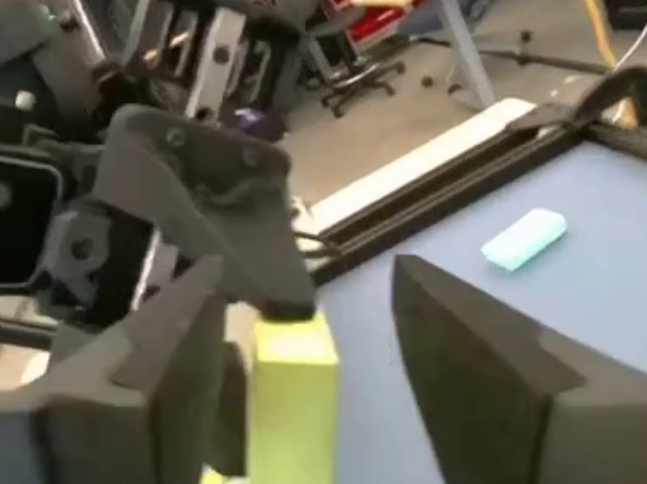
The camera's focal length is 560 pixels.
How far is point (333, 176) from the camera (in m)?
2.83
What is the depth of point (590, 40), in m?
2.65
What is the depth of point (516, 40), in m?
3.10
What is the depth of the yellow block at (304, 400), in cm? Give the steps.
True span ≈ 1.6 cm
Edge pixels: (251, 399), (336, 402)
Apparent span = √((336 − 251)² + (402 − 399)²) = 85 px
Distance from the camera = focal length × true span ÷ apparent span = 560 × 1.6 ÷ 85 = 10.5 cm
